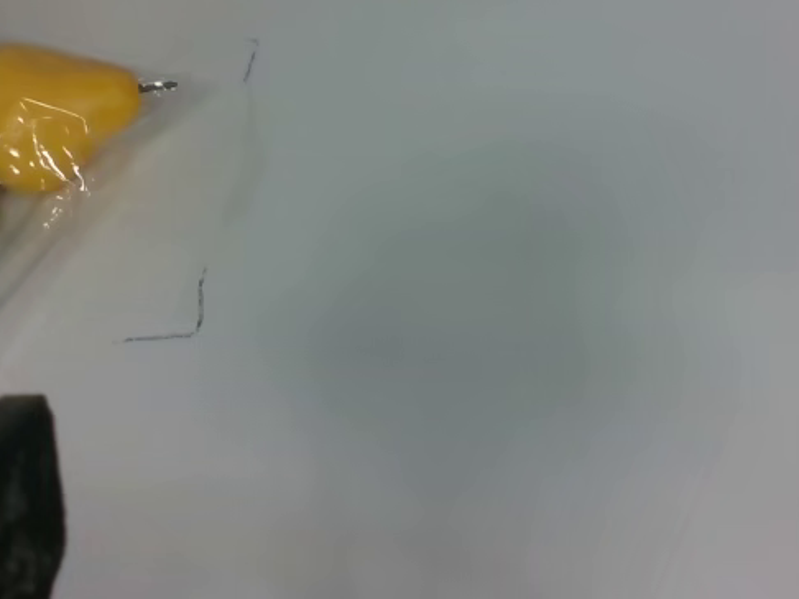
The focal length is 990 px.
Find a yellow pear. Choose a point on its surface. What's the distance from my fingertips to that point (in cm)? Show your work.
Where the fingertips would meet: at (436, 465), depth ~ 12.0 cm
Yellow pear: at (41, 114), depth ~ 49.7 cm
Forward = object depth - fingertip depth = 49.7 - 12.0 = 37.7 cm
Right of the fingertips ~ -18.2 cm
Down from the fingertips ~ -7.9 cm
Straight-line distance = sqrt(forward**2 + right**2 + down**2) = sqrt(37.7**2 + (-18.2)**2 + (-7.9)**2) = 42.6 cm
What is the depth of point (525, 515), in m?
0.388
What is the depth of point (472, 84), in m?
0.560
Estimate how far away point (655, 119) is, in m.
0.529
